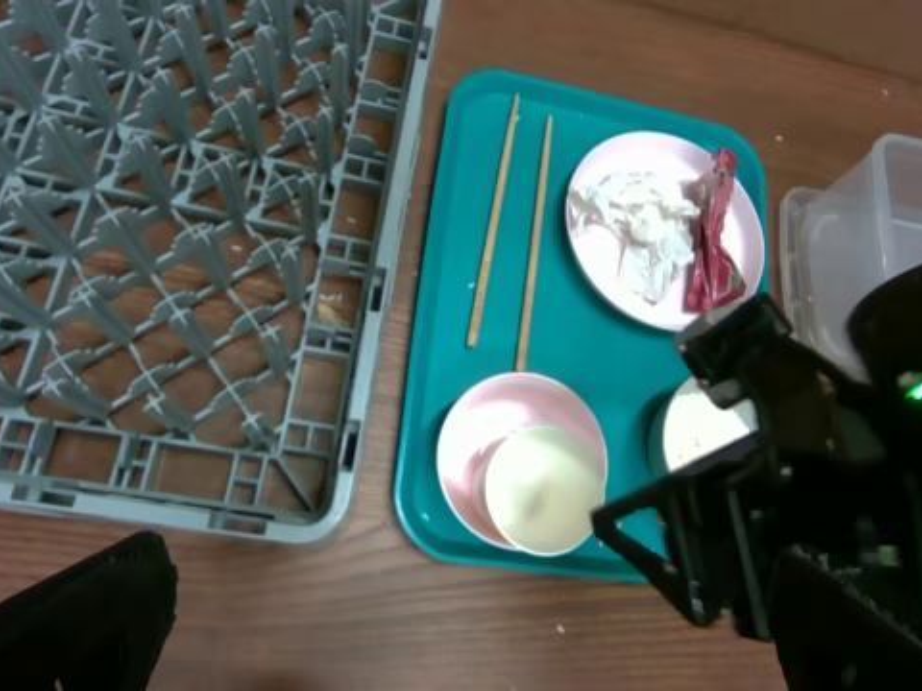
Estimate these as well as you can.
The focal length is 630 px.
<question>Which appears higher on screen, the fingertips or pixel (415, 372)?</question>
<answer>Pixel (415, 372).</answer>
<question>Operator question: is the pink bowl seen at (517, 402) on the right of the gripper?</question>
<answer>Yes.</answer>
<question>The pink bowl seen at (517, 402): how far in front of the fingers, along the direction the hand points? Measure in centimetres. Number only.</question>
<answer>30.6</answer>
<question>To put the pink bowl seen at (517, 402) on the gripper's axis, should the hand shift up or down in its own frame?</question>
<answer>down</answer>
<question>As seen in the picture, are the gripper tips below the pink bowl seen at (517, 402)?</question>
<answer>Yes.</answer>
